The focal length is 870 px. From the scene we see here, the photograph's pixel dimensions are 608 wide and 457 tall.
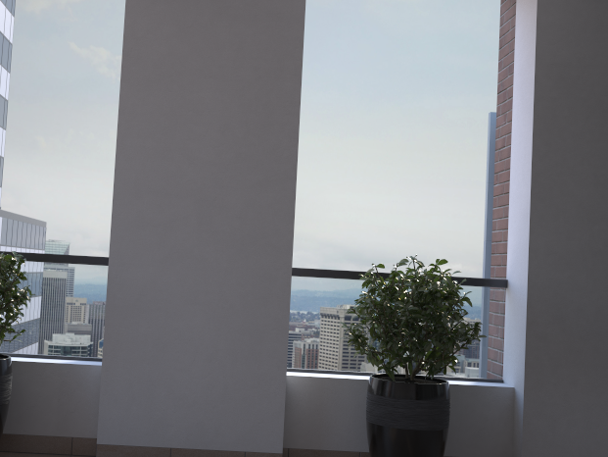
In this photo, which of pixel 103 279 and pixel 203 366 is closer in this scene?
pixel 203 366

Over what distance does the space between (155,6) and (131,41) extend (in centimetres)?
24

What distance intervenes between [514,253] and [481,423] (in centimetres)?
98

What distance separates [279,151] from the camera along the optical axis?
478 cm

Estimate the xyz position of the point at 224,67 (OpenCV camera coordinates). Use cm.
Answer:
(-44, -89, 477)

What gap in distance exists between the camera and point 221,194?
4.74 metres

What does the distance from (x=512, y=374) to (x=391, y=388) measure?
91 cm

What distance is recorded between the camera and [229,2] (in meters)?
4.79

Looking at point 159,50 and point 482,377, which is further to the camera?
point 482,377

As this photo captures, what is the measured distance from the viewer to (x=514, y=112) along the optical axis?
525cm

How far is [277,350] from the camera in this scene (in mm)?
4729

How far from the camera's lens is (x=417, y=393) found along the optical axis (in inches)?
176

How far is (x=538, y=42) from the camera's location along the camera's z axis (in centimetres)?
496

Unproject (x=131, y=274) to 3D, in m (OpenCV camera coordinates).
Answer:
(-0.94, 0.25, 4.67)

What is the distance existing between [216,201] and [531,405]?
2043 mm

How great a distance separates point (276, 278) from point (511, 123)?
174cm

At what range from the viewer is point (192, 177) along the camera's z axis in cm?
473

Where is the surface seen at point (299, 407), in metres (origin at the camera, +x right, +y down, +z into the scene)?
(-0.03, 1.00, 4.88)

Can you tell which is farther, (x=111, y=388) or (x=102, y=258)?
(x=102, y=258)

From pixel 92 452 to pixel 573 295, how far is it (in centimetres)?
279

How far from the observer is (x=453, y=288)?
4.43 m
